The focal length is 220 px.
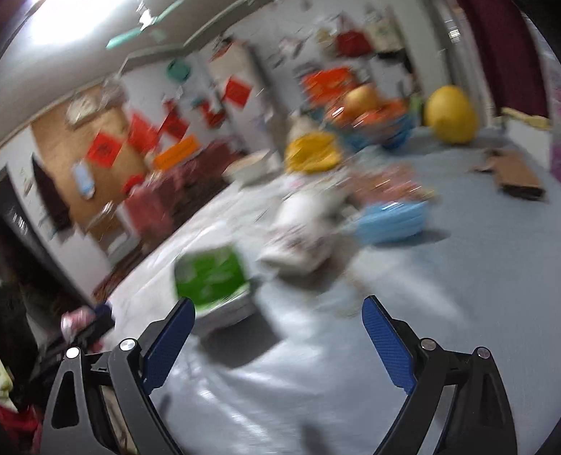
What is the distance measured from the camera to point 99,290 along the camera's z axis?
1555mm

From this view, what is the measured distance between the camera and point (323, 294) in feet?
0.615

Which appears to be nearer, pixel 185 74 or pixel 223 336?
pixel 223 336

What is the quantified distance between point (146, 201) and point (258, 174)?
1354 mm

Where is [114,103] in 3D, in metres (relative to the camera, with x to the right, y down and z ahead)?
(-1.826, -1.411, 1.647)

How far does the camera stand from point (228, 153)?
192.0 centimetres

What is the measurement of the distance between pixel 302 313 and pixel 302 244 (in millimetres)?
62

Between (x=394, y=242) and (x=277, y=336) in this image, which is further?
(x=394, y=242)

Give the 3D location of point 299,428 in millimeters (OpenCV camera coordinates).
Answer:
(12, 124, 95)

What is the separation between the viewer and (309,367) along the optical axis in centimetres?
13.3

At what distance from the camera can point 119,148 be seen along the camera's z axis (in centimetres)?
182.8

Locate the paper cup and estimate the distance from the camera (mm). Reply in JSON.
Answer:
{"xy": [300, 230], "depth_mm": 209}

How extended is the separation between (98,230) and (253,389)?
7.650ft

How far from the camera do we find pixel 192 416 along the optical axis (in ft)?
0.374

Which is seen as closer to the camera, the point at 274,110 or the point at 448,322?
the point at 448,322

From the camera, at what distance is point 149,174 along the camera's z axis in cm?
165.6

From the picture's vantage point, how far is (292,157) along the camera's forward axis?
458 mm

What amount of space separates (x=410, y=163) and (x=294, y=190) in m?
0.223

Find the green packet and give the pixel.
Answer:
(209, 277)
